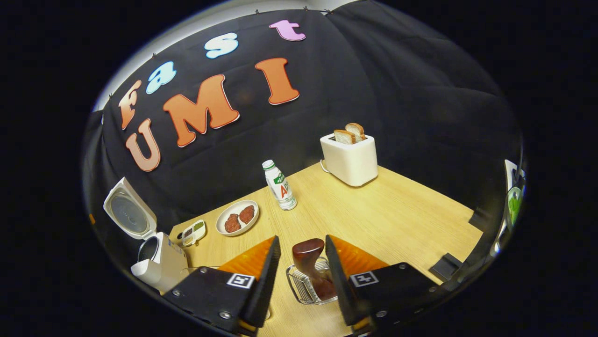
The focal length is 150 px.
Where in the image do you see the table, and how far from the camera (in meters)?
(396, 219), 0.298 meters

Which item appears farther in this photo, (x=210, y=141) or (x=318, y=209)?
(x=210, y=141)

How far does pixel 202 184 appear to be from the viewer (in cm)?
69.5

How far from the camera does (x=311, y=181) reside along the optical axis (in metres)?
0.615

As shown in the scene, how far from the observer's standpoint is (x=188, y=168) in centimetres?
64.0

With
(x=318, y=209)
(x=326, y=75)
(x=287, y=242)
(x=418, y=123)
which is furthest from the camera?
(x=326, y=75)

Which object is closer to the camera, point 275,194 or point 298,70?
point 275,194

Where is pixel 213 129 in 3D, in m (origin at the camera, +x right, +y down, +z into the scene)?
(-0.418, -0.229, 0.605)

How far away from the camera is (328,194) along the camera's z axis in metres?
0.494

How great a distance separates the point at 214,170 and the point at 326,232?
0.644m

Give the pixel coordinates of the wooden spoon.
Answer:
(309, 262)

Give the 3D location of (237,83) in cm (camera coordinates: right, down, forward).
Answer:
(-30.0, -47.1, 54.0)

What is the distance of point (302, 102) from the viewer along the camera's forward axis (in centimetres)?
64.7

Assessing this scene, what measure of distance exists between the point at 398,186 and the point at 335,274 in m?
0.429

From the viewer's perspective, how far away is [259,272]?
0.255 ft

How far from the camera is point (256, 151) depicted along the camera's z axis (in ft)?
2.305

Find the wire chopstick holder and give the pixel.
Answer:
(299, 285)

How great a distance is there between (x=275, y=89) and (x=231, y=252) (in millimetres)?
763

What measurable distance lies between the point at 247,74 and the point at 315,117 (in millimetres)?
422

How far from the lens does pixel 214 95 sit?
0.534 metres
